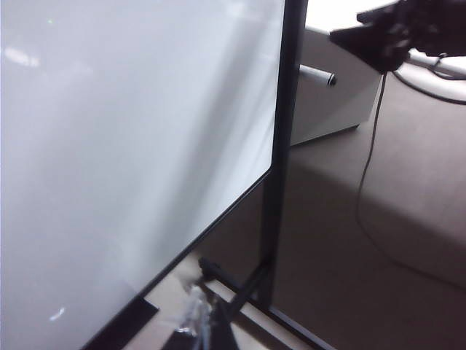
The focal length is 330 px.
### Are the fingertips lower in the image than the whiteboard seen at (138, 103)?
yes

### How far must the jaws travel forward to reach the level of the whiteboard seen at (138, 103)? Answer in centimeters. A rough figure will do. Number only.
23

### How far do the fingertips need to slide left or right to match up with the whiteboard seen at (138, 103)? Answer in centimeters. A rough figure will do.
9 to the left

